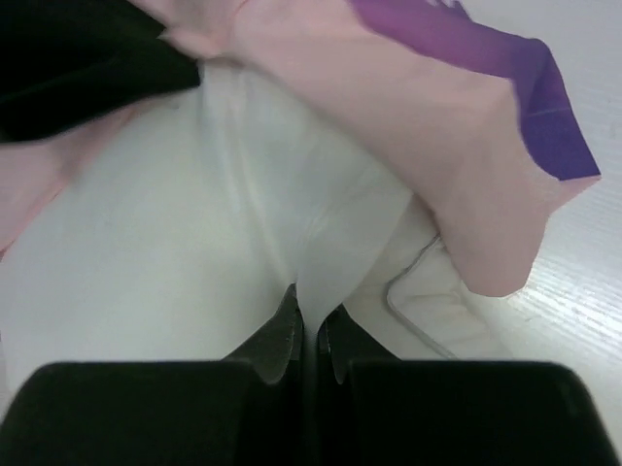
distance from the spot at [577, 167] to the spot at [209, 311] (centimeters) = 23.7
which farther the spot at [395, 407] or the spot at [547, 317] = spot at [547, 317]
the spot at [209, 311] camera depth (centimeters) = 22.5
